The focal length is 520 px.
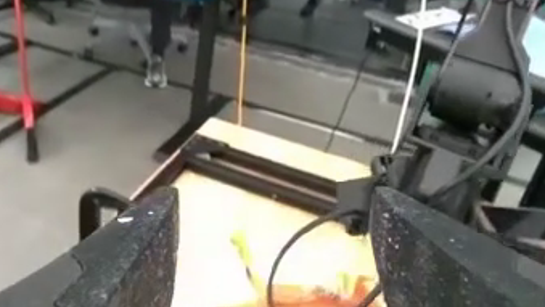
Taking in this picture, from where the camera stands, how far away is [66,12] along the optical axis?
3.56 metres

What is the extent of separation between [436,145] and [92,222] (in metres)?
0.46

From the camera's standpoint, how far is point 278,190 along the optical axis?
79.2 centimetres

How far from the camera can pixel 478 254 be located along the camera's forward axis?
0.08 m

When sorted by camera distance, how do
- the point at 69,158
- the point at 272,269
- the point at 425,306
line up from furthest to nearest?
1. the point at 69,158
2. the point at 272,269
3. the point at 425,306

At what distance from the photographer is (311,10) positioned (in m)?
4.08

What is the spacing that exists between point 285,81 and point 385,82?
2.313ft

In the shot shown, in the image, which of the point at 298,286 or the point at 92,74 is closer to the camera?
the point at 298,286

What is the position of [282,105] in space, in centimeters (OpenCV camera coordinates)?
(4.9, -27.8, 297.5)

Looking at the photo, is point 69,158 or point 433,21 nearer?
point 433,21

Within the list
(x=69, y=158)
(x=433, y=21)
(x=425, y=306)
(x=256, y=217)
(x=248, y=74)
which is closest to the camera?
(x=425, y=306)

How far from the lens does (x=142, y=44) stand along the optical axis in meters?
3.17

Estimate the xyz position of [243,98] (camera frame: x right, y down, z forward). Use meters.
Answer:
(-0.171, -0.315, 2.969)

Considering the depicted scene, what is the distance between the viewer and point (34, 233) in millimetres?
1761

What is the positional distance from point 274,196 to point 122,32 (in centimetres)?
293.5

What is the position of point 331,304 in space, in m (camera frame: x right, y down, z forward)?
(0.068, 0.176, 0.633)

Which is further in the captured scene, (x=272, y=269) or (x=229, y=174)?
(x=229, y=174)

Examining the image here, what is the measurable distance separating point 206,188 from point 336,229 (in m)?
0.20

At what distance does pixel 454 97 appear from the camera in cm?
43.4

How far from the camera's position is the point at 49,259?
168.0cm

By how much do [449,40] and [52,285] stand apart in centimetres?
116.4

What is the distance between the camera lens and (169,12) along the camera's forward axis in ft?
8.81

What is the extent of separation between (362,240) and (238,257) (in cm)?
20.7
